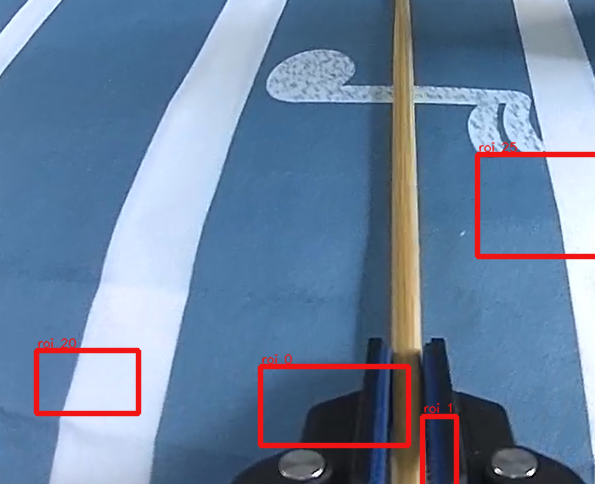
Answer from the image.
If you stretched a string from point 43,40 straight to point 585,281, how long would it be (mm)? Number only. 252
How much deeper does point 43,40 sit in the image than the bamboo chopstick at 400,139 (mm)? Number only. 71
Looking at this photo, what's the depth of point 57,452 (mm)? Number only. 123
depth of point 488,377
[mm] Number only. 123
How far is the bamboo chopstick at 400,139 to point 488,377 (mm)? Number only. 78
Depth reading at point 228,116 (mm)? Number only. 186
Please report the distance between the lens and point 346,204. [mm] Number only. 158
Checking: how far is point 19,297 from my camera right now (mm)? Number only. 151
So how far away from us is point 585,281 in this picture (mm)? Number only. 134
